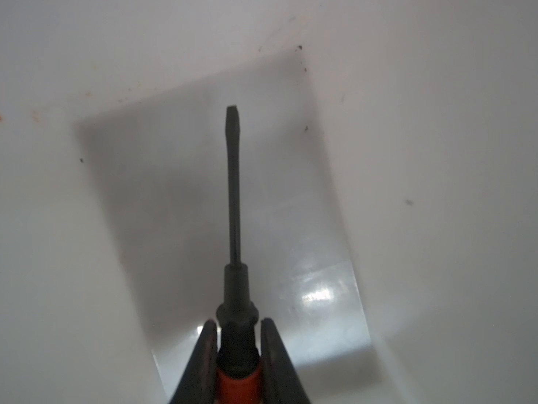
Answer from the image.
fingertips to the white bin seen at x=6, y=200, forward component along the tool axis only? Tell me briefly.

The white bin seen at x=6, y=200: 28 mm.

fingertips to the screwdriver seen at x=234, y=192, forward component along the tool axis only? Tell me briefly.

The screwdriver seen at x=234, y=192: 16 mm.

In the gripper's frame of reference, is the white bin seen at x=6, y=200 up or down from the jaws' axis, and how much? Tell me briefly.

That's 40 mm up, gripper frame.

How do I reposition the tool tip sideways and up or down so it's aimed at the screwdriver seen at x=234, y=192? Answer in a sentence.

The offset is 1 mm to the left and 48 mm up.

Is the white bin seen at x=6, y=200 to the gripper's left or to its right? Tell me briefly.

left

